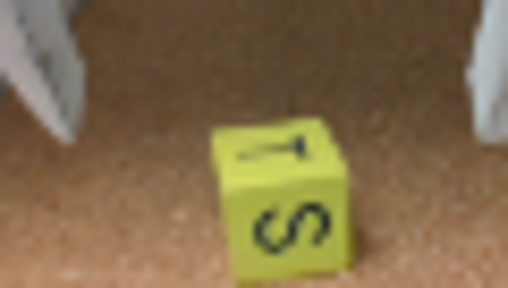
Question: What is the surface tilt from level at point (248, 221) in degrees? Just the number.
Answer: 87

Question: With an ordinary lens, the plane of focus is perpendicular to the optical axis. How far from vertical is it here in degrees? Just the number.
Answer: 29

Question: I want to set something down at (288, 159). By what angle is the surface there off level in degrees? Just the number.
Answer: 1

